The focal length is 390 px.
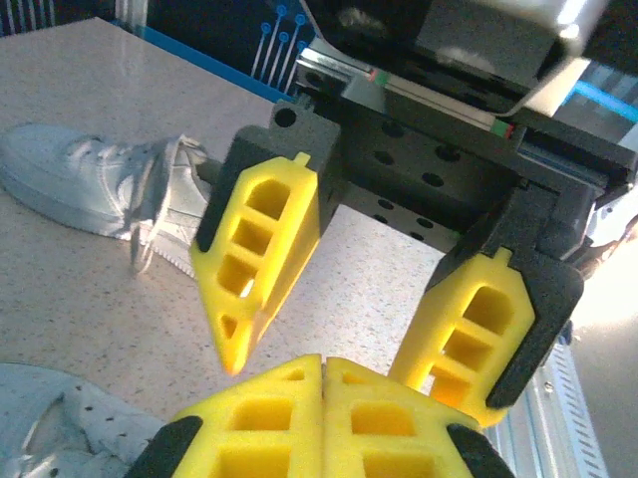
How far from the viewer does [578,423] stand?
0.429m

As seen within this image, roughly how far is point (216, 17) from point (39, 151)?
0.519 meters

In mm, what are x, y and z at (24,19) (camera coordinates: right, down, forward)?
(-427, -318, 559)

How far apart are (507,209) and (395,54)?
0.048 metres

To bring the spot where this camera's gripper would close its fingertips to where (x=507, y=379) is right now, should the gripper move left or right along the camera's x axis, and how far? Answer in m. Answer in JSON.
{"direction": "right", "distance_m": 0.046}

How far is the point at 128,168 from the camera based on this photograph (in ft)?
1.071

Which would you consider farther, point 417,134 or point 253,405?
point 417,134

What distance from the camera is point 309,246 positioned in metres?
0.136

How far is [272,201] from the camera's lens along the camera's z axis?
114 mm

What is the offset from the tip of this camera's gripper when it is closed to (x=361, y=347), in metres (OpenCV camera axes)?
(0.041, 0.075, 0.297)

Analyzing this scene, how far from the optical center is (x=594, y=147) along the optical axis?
0.102 metres

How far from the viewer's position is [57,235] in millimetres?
348

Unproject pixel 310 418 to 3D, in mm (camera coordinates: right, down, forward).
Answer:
(-1, 30, 65)

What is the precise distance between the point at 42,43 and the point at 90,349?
0.511 m

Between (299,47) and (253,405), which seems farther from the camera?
(299,47)

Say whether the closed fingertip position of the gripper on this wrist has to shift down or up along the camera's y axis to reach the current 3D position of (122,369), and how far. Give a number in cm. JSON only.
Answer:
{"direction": "down", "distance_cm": 6.5}

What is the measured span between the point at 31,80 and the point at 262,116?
1.048 feet

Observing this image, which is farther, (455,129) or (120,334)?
(120,334)

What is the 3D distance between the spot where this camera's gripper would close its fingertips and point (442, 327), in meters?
0.033

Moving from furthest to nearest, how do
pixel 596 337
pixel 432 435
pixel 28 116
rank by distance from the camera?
pixel 596 337, pixel 28 116, pixel 432 435

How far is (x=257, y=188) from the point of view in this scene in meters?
0.107

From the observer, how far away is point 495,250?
0.097m

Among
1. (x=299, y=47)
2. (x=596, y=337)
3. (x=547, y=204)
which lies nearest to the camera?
(x=547, y=204)

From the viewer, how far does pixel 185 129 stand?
0.542 meters

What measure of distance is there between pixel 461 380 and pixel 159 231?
30.2 cm

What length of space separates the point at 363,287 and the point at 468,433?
39.4 centimetres

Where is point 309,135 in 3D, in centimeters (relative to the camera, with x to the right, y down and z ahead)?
(-0.3, -2.8, 10.8)
